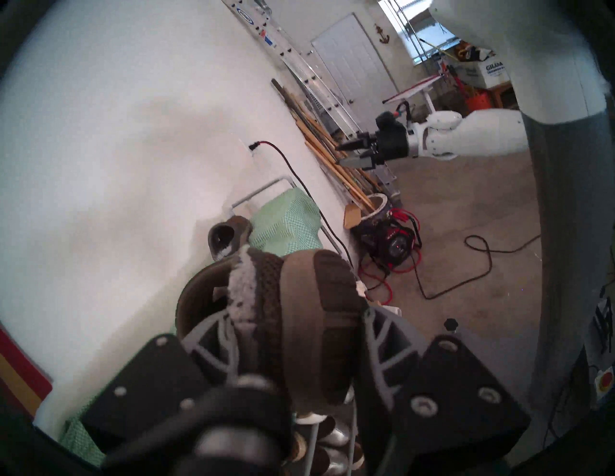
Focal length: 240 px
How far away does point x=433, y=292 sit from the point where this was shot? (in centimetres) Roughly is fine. 129 centimetres
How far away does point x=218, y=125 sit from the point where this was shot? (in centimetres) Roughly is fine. 101 centimetres
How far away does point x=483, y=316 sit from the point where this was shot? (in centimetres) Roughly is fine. 101 centimetres
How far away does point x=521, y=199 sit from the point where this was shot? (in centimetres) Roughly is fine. 134 centimetres
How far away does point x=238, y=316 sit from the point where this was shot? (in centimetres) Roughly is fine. 9 centimetres
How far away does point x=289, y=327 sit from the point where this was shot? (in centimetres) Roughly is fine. 9 centimetres
